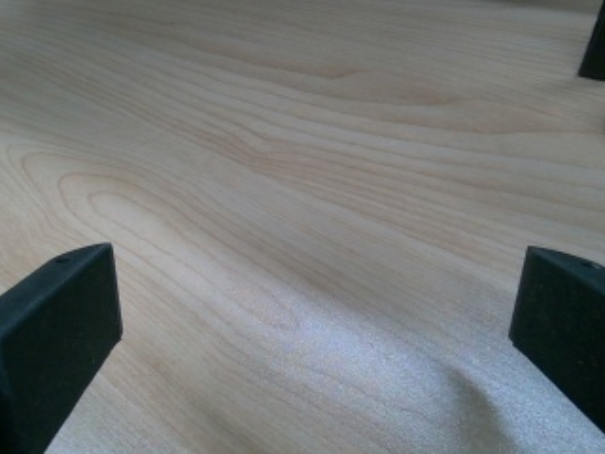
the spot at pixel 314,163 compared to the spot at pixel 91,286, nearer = the spot at pixel 91,286
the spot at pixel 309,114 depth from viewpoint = 28.3 centimetres
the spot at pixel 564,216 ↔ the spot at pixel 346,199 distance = 10.8 centimetres
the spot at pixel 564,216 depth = 21.3 centimetres
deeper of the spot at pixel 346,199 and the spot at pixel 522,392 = the spot at pixel 346,199
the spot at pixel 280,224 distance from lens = 22.3 centimetres
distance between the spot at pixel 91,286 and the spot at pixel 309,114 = 22.7 centimetres
